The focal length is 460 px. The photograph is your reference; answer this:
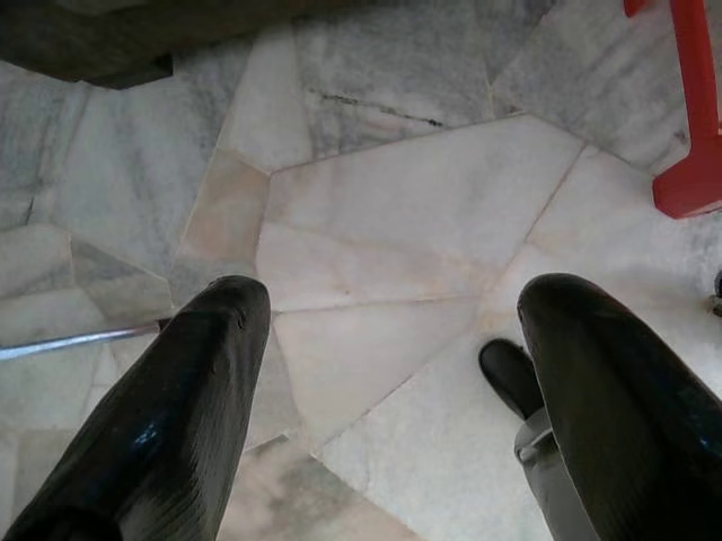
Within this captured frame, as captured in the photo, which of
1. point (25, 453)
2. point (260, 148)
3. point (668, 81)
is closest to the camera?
point (668, 81)

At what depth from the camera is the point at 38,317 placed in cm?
84.2

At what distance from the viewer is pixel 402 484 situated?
675 mm

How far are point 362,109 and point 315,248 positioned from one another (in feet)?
0.738

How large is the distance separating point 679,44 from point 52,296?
103.5 cm

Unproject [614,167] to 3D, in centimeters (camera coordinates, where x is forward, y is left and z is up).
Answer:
(62.9, -34.0, 14.4)

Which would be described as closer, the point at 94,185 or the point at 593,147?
the point at 593,147

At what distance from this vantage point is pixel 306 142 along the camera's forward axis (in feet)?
2.364

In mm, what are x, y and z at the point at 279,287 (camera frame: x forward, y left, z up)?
(724, 138, -25)

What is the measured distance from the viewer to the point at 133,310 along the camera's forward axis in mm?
790

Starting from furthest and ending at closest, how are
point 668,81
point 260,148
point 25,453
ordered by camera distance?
point 25,453
point 260,148
point 668,81

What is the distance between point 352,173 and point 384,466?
443 millimetres

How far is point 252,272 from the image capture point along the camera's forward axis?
735 mm

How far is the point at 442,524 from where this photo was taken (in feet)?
2.171

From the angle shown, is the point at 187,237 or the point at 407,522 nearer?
the point at 407,522

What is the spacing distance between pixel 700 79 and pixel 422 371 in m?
0.488

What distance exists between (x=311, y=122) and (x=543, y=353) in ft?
2.248

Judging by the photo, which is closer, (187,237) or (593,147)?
(593,147)

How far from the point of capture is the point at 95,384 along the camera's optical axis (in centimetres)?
81.0

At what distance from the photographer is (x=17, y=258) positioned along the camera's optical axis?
0.856m

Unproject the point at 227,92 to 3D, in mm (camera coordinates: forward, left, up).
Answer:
(754, 231, 296)

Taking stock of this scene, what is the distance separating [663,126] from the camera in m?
0.617

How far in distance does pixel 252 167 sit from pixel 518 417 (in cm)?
55.4
